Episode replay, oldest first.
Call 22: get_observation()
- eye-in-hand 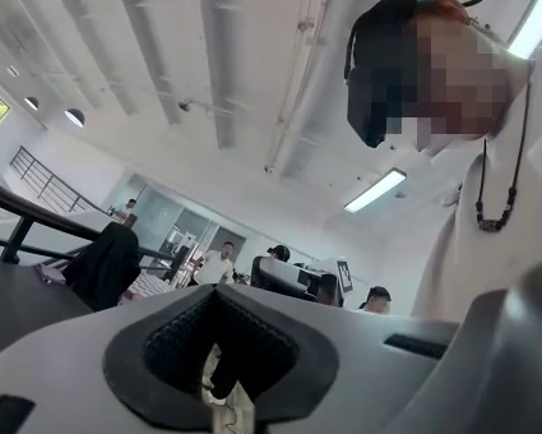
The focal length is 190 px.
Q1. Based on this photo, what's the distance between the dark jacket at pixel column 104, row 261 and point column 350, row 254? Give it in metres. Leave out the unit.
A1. 4.86

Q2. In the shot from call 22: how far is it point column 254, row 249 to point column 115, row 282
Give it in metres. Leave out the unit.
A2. 3.73

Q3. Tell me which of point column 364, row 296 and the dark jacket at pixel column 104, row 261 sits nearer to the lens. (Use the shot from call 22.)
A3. dark jacket at pixel column 104, row 261

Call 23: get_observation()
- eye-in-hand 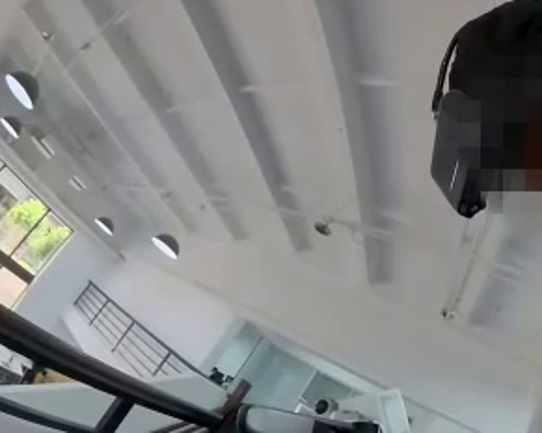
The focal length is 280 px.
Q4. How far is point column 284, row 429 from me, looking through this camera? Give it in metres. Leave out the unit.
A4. 0.21

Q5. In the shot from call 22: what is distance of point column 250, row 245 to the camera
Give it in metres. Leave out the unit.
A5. 4.52

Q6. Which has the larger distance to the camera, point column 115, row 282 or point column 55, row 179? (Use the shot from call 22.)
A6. point column 55, row 179

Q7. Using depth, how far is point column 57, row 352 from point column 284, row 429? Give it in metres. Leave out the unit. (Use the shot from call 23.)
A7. 0.69

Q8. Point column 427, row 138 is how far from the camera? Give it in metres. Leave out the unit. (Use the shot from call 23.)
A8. 2.66

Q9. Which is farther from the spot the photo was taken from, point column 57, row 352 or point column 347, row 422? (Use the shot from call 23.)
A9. point column 57, row 352

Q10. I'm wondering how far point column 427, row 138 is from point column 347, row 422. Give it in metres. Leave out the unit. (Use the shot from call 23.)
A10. 3.00

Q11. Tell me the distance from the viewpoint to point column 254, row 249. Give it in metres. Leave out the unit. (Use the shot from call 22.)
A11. 4.47

